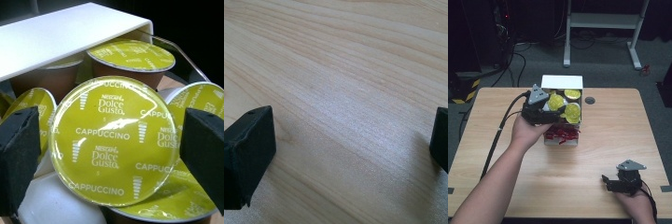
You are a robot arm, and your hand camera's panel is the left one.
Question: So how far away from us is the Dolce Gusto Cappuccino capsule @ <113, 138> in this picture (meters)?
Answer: 0.083

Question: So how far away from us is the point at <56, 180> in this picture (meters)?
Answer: 0.082

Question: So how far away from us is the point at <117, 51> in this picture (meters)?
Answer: 0.135

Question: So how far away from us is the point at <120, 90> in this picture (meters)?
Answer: 0.089

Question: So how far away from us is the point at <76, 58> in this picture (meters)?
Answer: 0.131

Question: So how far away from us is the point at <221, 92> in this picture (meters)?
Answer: 0.131

